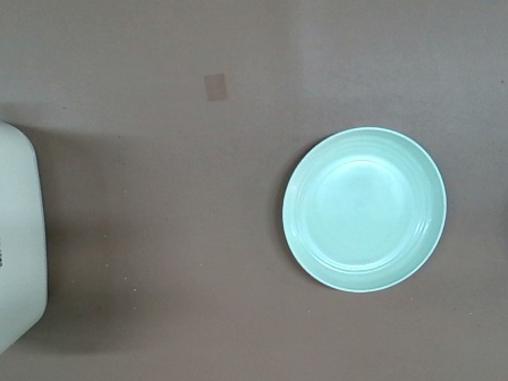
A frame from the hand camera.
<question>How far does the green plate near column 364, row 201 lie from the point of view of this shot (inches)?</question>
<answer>21.2 in.</answer>
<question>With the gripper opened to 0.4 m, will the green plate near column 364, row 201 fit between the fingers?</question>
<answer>yes</answer>
